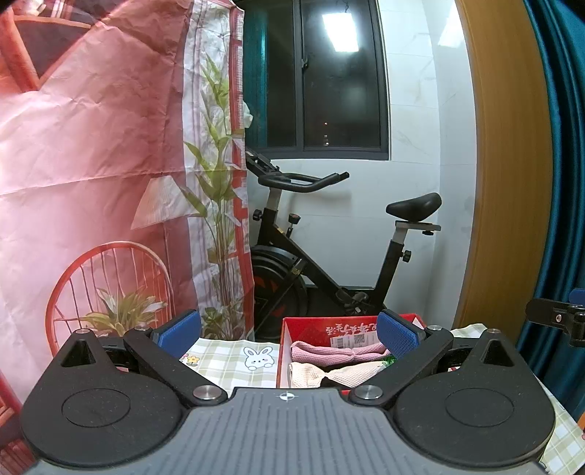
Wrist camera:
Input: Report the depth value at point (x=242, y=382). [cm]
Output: 55 cm
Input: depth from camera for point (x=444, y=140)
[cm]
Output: 112 cm
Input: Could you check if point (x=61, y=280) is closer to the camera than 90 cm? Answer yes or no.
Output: yes
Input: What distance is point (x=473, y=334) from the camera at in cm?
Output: 65 cm
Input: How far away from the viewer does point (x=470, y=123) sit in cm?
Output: 79 cm
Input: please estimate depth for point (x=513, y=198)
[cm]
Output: 64 cm
